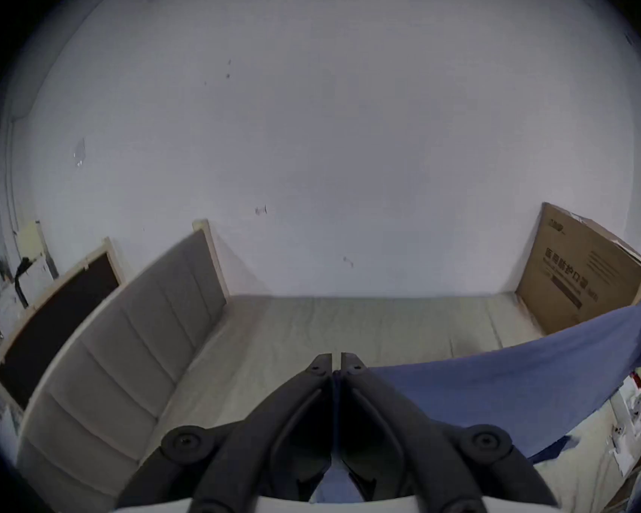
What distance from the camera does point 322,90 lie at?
1.873 ft

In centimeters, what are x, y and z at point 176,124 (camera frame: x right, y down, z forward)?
(-59.6, -54.7, 64.4)

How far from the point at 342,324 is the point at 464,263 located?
1.927 feet

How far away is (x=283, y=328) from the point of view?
30.15 inches

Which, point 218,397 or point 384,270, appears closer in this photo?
point 218,397

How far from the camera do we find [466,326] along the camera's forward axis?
66.7 cm

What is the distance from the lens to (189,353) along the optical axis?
62.9 centimetres

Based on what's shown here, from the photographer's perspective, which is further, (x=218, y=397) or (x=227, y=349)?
(x=227, y=349)

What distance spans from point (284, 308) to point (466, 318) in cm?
75.9

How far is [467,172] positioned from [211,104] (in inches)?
38.72

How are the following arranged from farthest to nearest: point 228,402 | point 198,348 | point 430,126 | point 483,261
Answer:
1. point 483,261
2. point 198,348
3. point 430,126
4. point 228,402

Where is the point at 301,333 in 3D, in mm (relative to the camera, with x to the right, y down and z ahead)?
(-71, 278, 735)

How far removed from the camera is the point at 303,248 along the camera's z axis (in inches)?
33.38

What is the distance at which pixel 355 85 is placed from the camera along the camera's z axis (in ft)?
1.803

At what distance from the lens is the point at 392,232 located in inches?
30.47

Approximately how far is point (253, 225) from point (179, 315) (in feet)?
1.448

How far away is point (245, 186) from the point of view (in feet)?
2.480

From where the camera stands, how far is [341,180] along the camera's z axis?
71.3 centimetres

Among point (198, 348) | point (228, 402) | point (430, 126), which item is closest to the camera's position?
point (228, 402)

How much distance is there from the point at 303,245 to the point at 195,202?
502 millimetres

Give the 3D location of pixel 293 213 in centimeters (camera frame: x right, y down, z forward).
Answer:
(-10.1, -16.0, 78.6)

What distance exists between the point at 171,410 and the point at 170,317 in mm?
306

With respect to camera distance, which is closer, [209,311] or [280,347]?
[280,347]
